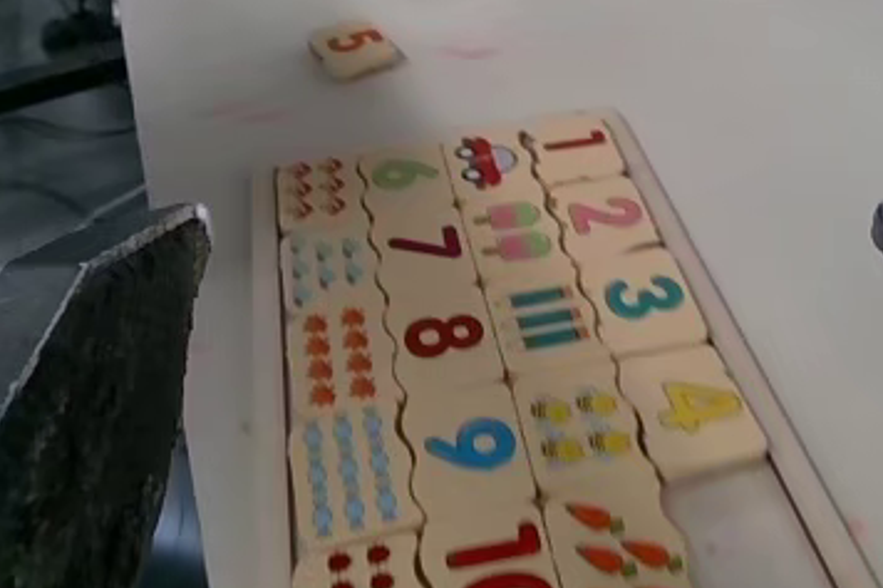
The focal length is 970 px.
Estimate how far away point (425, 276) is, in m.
0.279
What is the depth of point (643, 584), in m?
0.201
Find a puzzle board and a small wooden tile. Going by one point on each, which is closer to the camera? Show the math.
Puzzle board: pixel (546, 519), depth ≈ 21.5 cm
Small wooden tile: pixel (646, 308), depth ≈ 26.2 cm
Comparison: 21.5 < 26.2
Closer to the camera: puzzle board
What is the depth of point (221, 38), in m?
0.410
